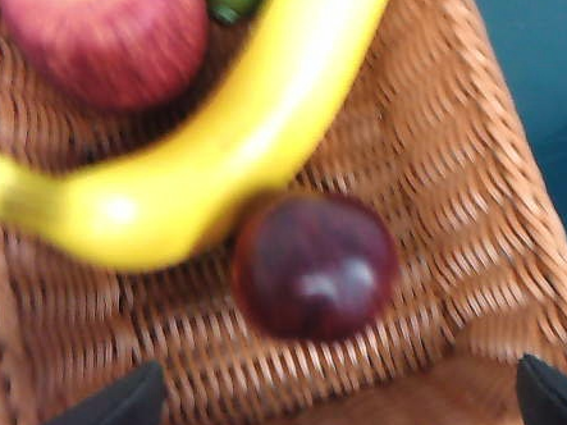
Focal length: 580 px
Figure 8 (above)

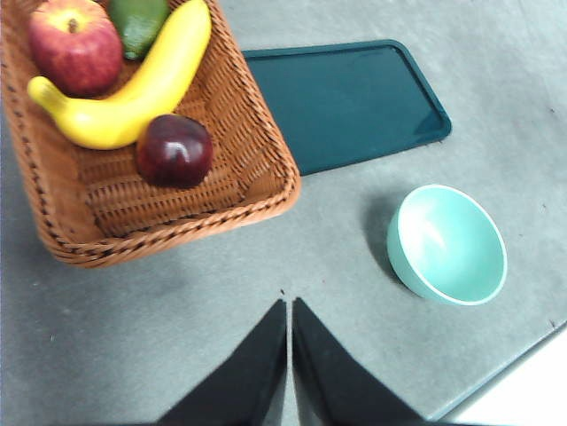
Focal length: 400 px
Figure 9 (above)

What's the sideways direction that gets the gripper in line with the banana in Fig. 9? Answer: left
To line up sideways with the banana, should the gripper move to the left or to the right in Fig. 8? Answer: left
